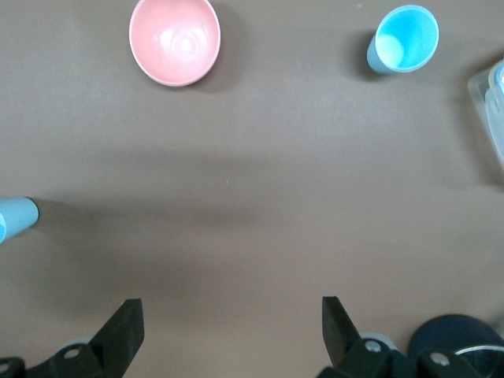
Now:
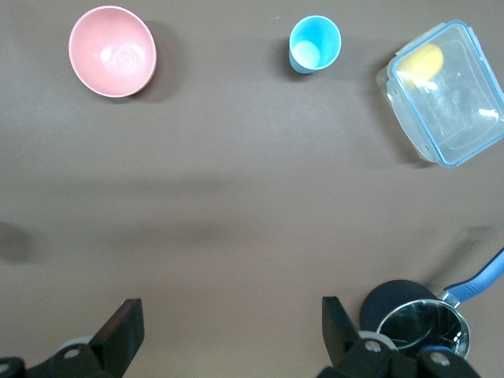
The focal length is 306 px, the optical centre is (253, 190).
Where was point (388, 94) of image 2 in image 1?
[485, 104]
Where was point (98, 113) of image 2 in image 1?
[151, 100]
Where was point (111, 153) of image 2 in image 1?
[161, 143]
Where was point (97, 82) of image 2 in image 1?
[154, 67]
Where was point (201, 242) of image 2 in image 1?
[245, 246]
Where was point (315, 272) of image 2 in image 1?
[365, 293]
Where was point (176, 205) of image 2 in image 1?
[222, 205]
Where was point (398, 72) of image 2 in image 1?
[502, 80]
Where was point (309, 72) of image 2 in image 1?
[388, 72]
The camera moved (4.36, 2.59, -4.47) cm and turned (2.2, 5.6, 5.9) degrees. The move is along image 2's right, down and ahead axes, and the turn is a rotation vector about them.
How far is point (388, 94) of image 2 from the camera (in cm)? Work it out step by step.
Same point in image 1: (485, 104)
Lens distortion: small
Without the rotation = (485, 104) rotated by (-2.2, -5.6, -5.9) degrees = (430, 101)
Parallax in x = 430 - 388 = 42 px
Pixels from centre = 430 - 253 = 177 px
Depth = (focal length · move right - pixels from centre · move ahead) / parallax = (306 · 4.36 - 177 · (-4.47)) / 42 = (1334.16 - (-791.19)) / 42 = 2125.35 / 42 = 50.6 cm
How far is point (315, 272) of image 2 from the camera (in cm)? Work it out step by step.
Same point in image 1: (365, 293)
Lens distortion: small
Without the rotation = (365, 293) rotated by (-2.2, -5.6, -5.9) degrees = (344, 292)
Parallax in x = 344 - 315 = 29 px
Pixels from centre = 344 - 253 = 91 px
Depth = (focal length · move right - pixels from centre · move ahead) / parallax = (306 · 4.36 - 91 · (-4.47)) / 29 = (1334.16 - (-406.77)) / 29 = 1740.93 / 29 = 60.0 cm
